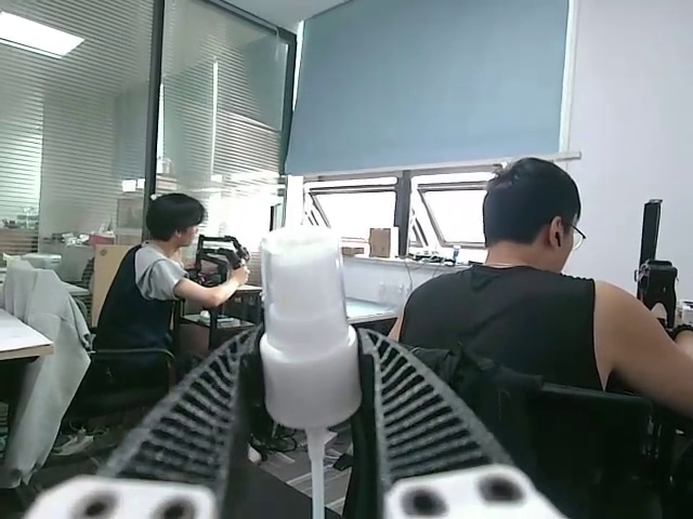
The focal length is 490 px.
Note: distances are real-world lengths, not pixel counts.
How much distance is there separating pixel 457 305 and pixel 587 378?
232 millimetres

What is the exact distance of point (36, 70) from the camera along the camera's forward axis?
252.7 centimetres

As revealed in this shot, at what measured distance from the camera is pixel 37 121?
8.358 feet

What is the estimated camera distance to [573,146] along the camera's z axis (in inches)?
81.73

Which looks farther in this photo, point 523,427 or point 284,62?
point 284,62

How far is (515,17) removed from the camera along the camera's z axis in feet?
7.53

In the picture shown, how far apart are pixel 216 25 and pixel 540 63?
201.5 centimetres

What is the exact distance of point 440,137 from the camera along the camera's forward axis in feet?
8.38

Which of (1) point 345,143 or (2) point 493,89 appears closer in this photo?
(2) point 493,89

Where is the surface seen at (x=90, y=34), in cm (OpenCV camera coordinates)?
(-135.0, -119.1, 266.4)

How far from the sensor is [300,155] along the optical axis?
3.31 metres

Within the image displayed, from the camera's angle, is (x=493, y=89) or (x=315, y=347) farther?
(x=493, y=89)

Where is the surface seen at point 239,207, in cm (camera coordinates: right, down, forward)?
(-68.0, -31.8, 332.5)

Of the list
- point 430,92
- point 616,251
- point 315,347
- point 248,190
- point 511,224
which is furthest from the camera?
point 248,190

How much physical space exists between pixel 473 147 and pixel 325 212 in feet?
3.91

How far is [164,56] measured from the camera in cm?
295.6

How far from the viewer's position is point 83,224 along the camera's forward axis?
107.04 inches

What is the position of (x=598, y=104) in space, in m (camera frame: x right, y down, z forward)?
(1.058, -0.614, 2.024)

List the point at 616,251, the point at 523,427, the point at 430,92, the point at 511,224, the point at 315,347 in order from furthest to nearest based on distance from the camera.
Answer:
the point at 430,92 > the point at 616,251 > the point at 511,224 > the point at 523,427 > the point at 315,347

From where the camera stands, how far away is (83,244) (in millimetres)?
2715

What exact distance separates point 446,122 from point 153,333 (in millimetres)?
1730

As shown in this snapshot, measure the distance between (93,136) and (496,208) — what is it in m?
2.49

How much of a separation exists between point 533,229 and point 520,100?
1580 mm
